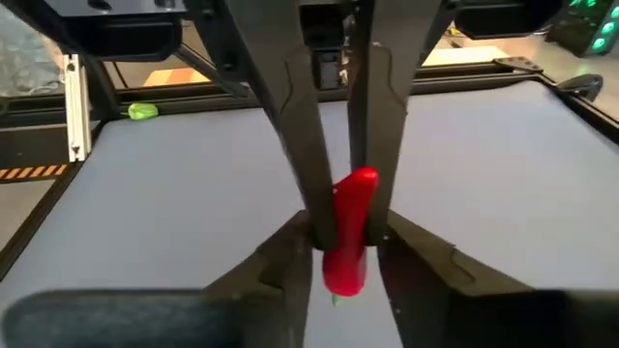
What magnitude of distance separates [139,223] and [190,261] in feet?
0.28

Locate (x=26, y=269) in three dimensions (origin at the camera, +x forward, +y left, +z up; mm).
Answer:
(303, 275, -94)

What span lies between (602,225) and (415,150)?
0.671 feet

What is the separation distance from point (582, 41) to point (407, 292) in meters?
3.66

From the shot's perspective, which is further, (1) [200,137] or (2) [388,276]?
(1) [200,137]

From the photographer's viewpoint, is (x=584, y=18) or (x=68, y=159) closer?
(x=68, y=159)

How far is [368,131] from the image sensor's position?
0.265 ft

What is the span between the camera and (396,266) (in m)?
0.08

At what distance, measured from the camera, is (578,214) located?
32.9 centimetres

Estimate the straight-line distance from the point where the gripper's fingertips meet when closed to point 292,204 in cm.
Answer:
24.5

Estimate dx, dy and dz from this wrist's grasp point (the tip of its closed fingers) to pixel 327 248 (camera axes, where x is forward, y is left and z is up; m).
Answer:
(-0.020, 0.005, -0.003)

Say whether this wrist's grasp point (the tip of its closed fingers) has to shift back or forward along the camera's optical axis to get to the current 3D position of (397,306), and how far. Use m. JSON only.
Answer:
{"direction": "back", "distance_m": 0.025}

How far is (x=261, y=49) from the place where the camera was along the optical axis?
3.03 inches

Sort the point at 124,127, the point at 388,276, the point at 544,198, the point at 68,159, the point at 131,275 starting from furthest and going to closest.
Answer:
the point at 124,127, the point at 68,159, the point at 544,198, the point at 131,275, the point at 388,276

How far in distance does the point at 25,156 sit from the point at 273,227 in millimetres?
389

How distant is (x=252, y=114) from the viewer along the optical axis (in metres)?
0.50

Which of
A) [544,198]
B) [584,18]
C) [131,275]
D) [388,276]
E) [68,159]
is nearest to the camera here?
[388,276]

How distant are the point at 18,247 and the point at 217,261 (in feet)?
0.69

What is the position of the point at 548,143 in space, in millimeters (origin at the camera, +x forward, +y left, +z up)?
(418, -323, 40)

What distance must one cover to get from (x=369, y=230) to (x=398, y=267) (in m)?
0.01

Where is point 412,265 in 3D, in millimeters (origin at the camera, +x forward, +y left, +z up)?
(73, -24, -22)

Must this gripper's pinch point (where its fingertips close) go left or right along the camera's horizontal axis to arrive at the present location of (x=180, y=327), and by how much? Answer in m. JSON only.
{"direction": "left", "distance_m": 0.026}

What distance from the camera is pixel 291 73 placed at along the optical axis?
0.08 metres

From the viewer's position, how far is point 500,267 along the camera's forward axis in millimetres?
287

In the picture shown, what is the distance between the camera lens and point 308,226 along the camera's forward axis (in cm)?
9.1

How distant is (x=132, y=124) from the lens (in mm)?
491
